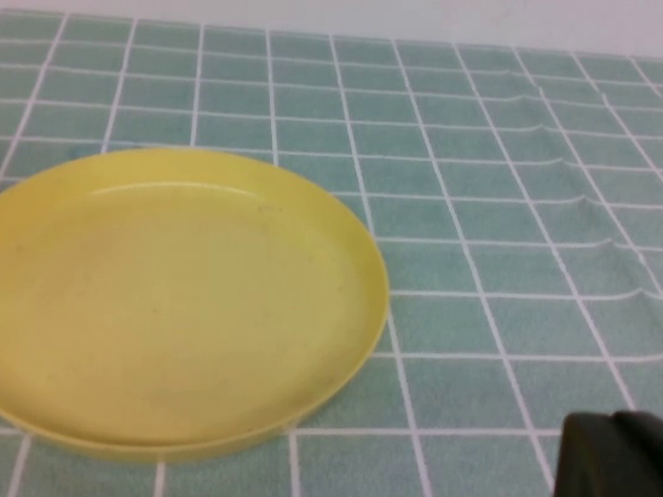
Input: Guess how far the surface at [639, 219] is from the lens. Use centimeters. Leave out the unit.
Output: 42.5
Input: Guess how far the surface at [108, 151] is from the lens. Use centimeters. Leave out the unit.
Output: 40.7
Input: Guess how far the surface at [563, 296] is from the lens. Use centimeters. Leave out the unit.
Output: 36.4
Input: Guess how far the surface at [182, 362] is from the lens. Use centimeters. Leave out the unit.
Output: 29.8
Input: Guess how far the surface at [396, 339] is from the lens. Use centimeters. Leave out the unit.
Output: 32.6
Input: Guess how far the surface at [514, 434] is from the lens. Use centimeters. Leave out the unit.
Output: 29.5
